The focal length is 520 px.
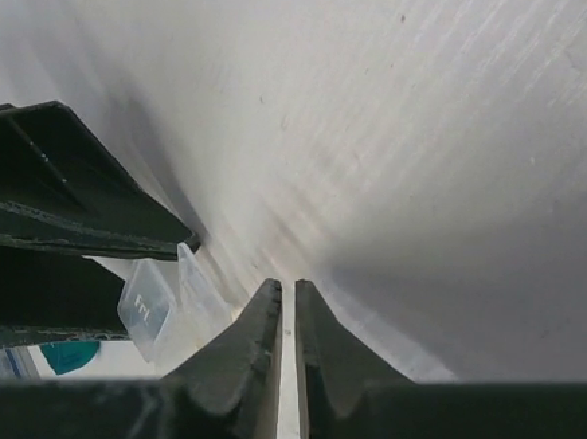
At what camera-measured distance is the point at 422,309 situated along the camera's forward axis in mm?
134

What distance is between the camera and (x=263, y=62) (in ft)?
0.535

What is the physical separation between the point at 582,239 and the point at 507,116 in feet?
0.098

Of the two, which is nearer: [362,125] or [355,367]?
[355,367]

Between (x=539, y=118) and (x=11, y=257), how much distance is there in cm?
20.7

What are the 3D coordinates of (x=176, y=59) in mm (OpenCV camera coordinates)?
(-44, -60, 197)

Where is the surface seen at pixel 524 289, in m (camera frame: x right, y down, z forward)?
(0.051, 0.015, 0.114)

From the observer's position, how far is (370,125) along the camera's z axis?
138 millimetres

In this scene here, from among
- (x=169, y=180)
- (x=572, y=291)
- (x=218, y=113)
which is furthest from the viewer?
(x=169, y=180)

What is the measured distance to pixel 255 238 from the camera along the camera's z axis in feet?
0.588

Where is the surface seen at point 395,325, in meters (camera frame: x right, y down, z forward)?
(0.028, 0.029, 0.141)

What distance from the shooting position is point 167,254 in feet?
0.625

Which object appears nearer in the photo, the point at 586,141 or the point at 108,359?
the point at 586,141

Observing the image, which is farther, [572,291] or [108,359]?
[108,359]

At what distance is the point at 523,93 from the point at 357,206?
0.052 m

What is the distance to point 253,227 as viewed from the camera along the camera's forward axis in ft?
0.587

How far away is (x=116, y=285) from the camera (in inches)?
8.97

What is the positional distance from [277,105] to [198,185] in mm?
54

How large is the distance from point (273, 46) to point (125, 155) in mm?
108

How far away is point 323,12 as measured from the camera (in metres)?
0.143

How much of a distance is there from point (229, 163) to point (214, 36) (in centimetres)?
4.3

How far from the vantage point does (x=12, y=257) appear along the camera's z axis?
0.722ft

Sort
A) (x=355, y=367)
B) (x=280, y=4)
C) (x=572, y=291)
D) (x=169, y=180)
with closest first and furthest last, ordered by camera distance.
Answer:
(x=355, y=367) < (x=572, y=291) < (x=280, y=4) < (x=169, y=180)
